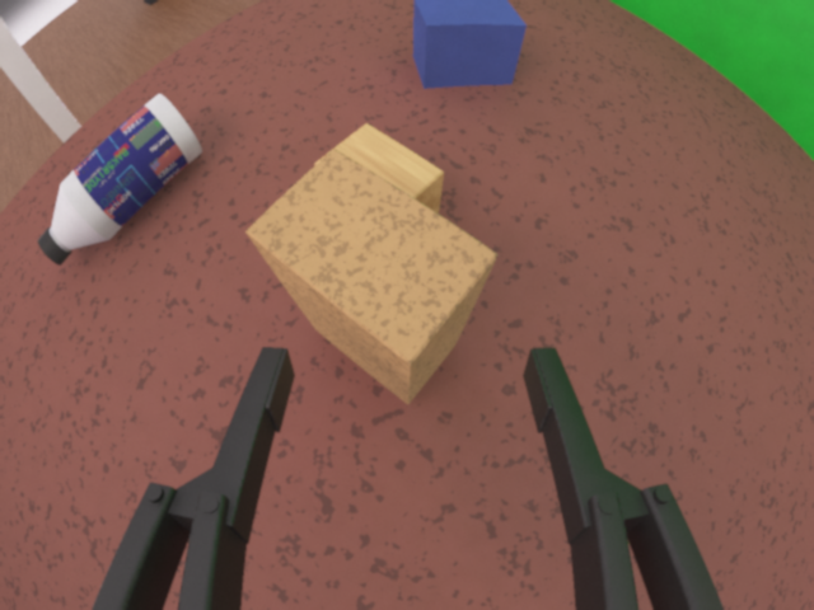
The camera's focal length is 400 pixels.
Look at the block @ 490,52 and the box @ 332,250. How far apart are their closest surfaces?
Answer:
About 186 millimetres.
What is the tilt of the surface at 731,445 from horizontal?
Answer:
About 0 deg.
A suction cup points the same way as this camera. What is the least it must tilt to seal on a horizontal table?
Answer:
About 20 deg.
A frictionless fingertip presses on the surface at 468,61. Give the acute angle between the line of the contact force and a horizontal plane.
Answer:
About 0 deg.
